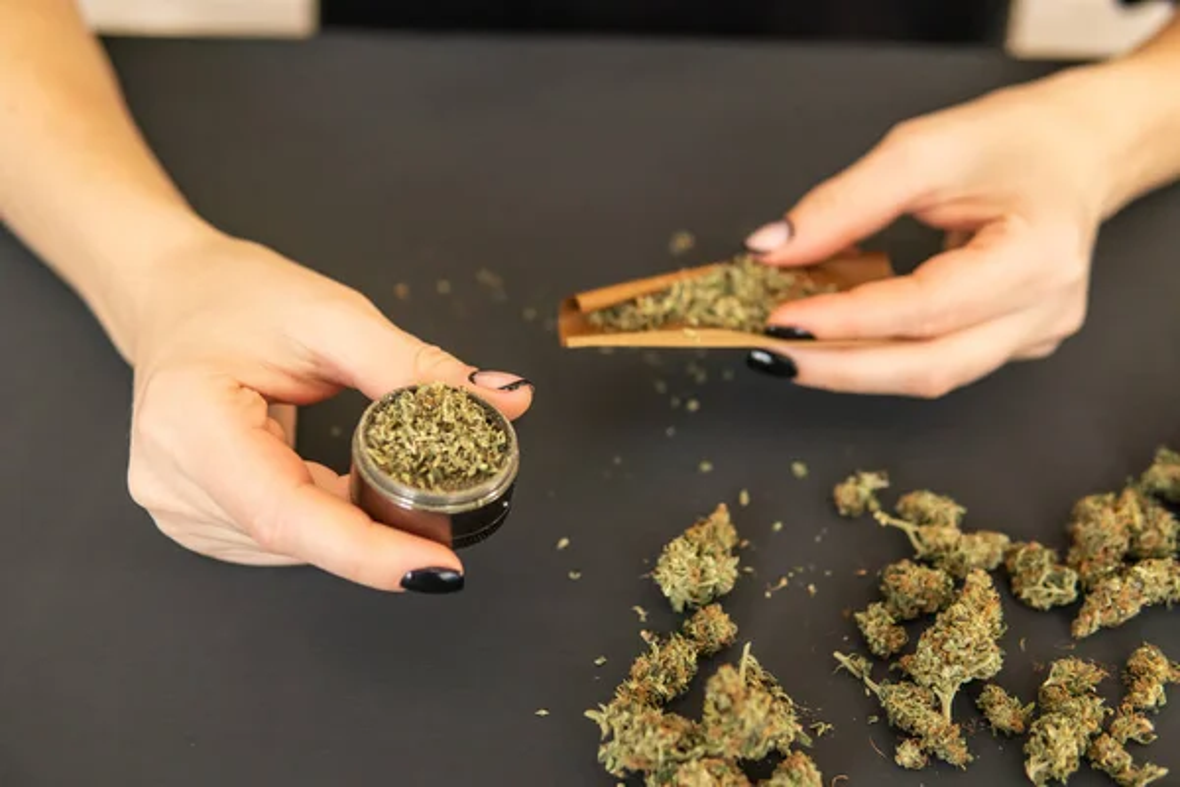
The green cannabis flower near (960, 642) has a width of 2.4 cm.
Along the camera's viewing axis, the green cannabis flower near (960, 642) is 53.0 cm out.
